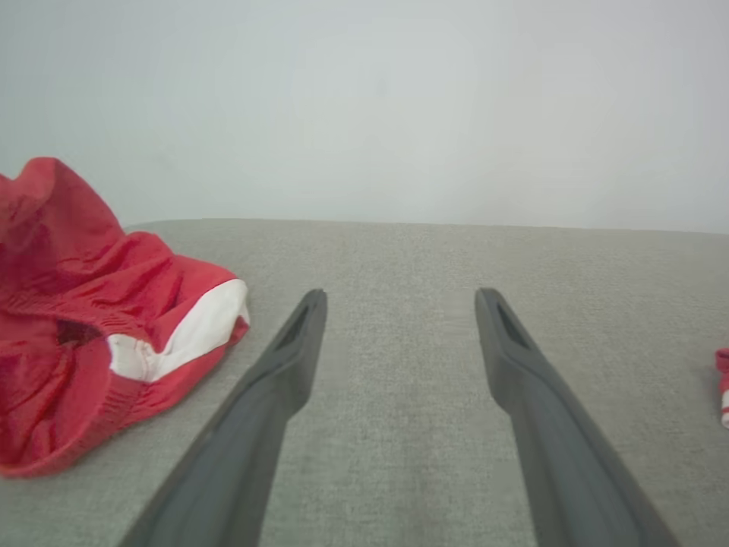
Would you say the surface at (96, 415) sits under 31 cm away from the camera? Yes
Roughly how far is the surface at (433, 497) from the surface at (676, 453) in the actual scene? Approx. 13.2 cm
In three-dimensional space, how far apart are the surface at (348, 469) and the surface at (149, 114)? Approx. 57.6 cm
Q: distance between the surface at (196, 67) and the surface at (96, 415)? Approx. 49.2 cm
